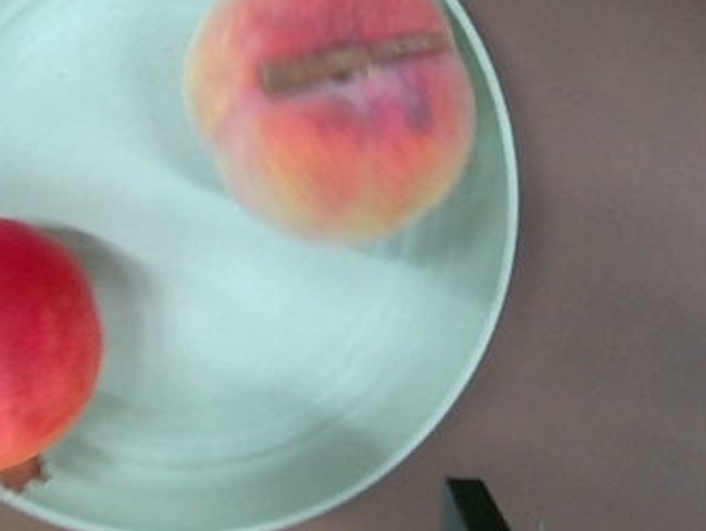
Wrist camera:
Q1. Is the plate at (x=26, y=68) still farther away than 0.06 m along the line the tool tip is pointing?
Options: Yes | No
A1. Yes

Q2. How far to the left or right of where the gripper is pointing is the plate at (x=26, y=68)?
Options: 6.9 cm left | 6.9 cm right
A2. 6.9 cm left

